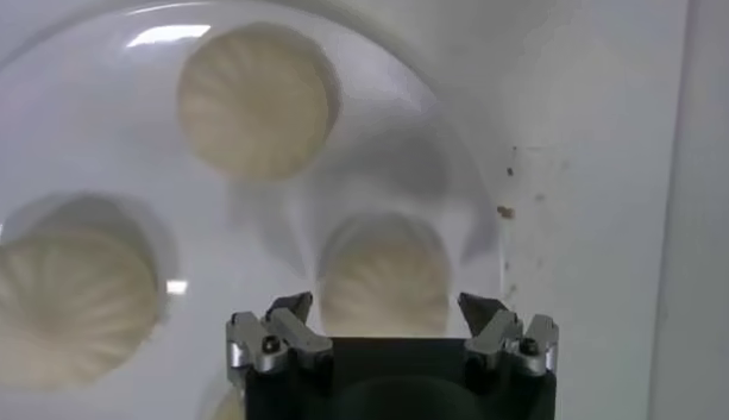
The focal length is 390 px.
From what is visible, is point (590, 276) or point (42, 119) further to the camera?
point (590, 276)

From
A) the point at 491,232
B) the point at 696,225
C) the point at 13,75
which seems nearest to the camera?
the point at 13,75

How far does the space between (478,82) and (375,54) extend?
0.081 m

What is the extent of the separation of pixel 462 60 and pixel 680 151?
7.85 inches

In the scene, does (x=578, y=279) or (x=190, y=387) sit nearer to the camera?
(x=190, y=387)

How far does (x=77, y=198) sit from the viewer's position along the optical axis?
203 millimetres

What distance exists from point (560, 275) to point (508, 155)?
0.321 ft

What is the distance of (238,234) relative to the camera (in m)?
0.228

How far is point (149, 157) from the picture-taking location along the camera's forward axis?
21.2cm

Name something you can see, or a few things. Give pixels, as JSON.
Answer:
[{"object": "baozi", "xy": [385, 274]}]

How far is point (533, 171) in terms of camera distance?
277 millimetres

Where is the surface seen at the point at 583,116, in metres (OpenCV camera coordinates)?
(0.162, -0.070, 0.285)

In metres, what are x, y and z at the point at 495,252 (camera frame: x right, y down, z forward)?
(0.088, 0.029, 0.260)

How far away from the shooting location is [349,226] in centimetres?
24.2

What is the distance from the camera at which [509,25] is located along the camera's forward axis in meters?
0.268

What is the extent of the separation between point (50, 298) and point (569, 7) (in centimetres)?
37.1

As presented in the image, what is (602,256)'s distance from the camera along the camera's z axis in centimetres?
29.3

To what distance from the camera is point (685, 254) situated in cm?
30.3
